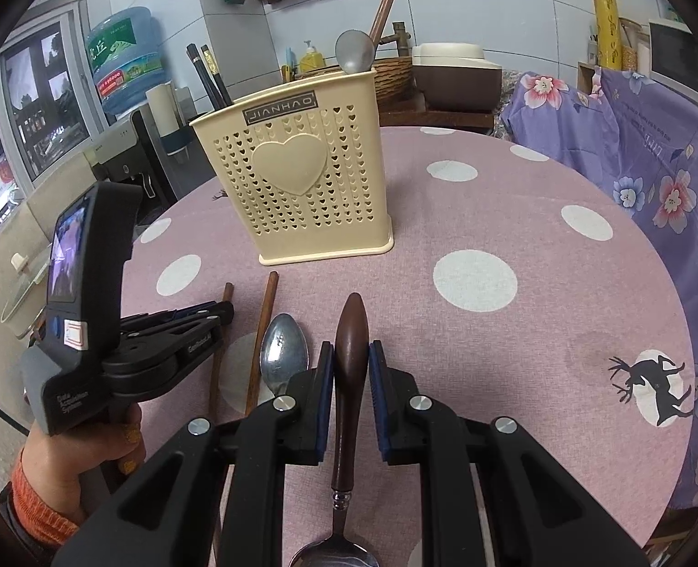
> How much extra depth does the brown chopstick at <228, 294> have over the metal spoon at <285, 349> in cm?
7.2
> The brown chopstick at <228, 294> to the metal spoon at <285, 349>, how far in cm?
10.7
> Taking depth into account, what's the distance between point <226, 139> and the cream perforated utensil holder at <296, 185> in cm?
6.6
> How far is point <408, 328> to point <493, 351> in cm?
6.2
